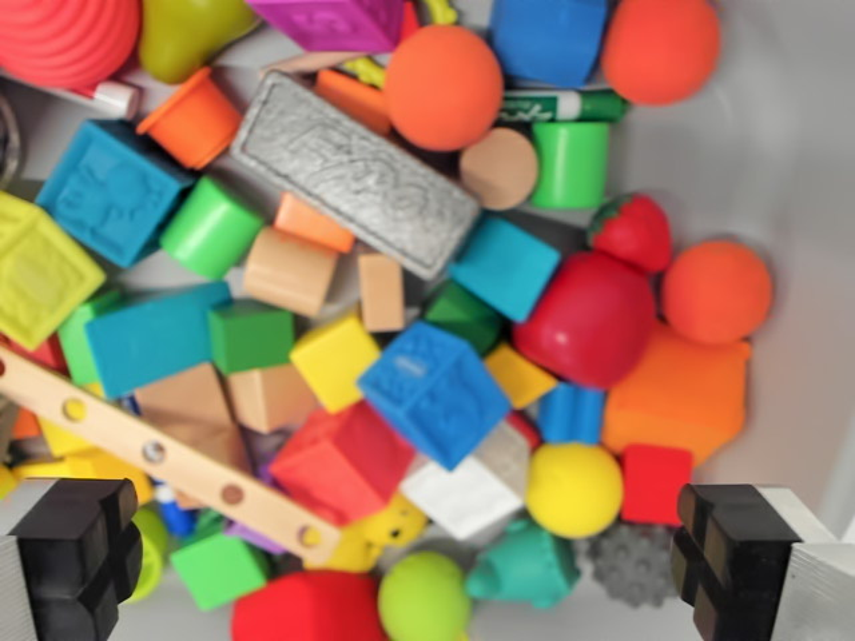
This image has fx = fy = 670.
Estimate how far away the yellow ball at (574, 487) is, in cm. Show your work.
Real span ≈ 5.7 cm
Endpoints: (574, 444), (574, 537)
Span in pixels = 537 − 444 = 93 px
Distance from the camera = focal length × real span / span in pixels = 670 × 5.7 / 93 = 41.1 cm
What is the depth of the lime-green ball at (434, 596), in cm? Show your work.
Real span ≈ 5.6 cm
Endpoints: (380, 596), (466, 596)
Span in pixels = 466 − 380 = 86 px
Distance from the camera = focal length × real span / span in pixels = 670 × 5.6 / 86 = 43.6 cm
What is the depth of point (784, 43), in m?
0.378
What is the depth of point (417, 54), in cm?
32.4
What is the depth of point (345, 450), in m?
0.381
